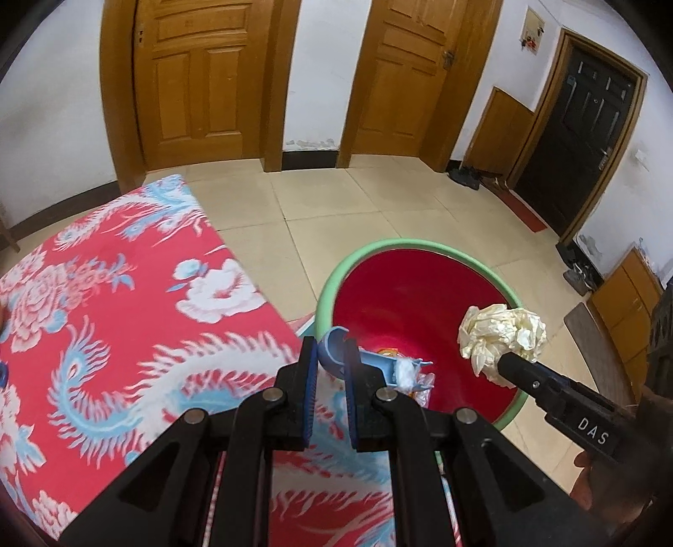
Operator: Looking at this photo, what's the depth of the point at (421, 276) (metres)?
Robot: 0.34m
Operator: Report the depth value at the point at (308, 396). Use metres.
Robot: 0.08m
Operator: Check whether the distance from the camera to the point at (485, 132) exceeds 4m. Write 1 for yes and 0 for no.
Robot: 0
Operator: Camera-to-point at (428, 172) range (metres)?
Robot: 1.80m
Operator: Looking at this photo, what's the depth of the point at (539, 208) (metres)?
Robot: 1.88m
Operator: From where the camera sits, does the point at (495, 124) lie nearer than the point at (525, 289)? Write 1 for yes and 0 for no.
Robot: 0
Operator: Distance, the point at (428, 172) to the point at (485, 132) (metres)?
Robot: 0.66m
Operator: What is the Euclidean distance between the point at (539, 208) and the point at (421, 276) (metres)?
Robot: 2.56m
